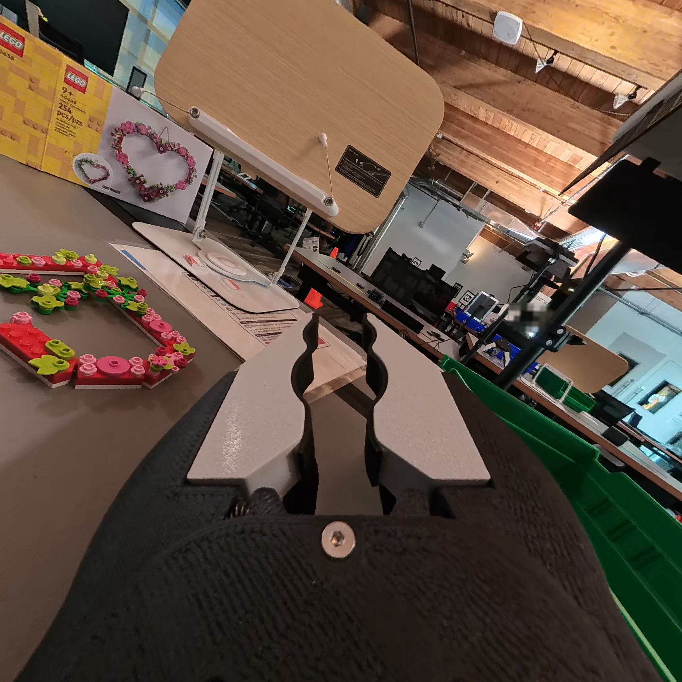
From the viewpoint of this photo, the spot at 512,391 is 145 cm away.
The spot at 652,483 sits 132 cm from the camera.
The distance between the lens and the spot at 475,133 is 467 cm.
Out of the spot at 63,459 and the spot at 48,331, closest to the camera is the spot at 63,459.
